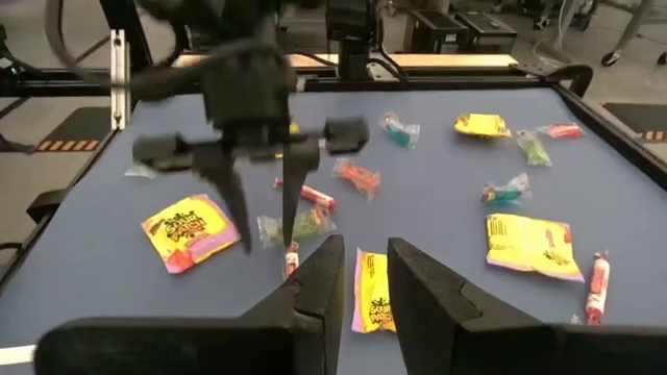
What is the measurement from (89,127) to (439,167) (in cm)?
230.8

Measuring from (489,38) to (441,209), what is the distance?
6.649 ft

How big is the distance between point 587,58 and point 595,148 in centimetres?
344.2

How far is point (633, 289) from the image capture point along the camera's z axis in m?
0.311

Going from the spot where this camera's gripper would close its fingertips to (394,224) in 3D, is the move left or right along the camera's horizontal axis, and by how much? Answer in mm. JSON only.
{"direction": "right", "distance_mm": 52}

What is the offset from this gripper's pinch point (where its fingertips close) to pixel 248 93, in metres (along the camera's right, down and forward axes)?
(-0.067, -0.080, 0.107)

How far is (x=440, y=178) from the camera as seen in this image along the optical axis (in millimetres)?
422

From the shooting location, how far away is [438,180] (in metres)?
0.420

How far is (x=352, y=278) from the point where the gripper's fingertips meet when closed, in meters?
0.212

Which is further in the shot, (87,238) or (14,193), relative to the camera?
(14,193)

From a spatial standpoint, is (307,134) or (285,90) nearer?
(285,90)

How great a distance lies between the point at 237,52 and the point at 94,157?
347 millimetres

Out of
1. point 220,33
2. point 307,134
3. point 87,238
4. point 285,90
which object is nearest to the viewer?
point 285,90

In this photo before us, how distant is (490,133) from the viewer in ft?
1.546

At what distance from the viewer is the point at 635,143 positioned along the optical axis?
18.54 inches

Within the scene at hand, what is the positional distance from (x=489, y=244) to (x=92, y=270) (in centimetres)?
38.5

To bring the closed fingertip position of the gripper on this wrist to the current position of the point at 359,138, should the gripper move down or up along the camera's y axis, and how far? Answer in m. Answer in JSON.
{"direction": "up", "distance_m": 0.059}

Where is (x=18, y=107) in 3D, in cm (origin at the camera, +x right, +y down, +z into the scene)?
(-208.6, -53.5, 220.1)

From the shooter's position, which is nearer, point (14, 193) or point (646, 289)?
point (646, 289)

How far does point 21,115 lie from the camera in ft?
7.006

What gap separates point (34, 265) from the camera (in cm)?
31.3

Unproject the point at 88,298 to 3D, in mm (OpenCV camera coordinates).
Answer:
(-215, 95, 290)

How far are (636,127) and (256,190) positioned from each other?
109.45 inches

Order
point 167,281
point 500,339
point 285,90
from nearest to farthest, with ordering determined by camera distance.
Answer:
1. point 500,339
2. point 285,90
3. point 167,281

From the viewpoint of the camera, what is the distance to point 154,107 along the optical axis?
1.762 ft

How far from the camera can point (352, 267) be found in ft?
1.053

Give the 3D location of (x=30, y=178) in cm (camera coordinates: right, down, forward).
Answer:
(-152.7, -5.4, 167.5)
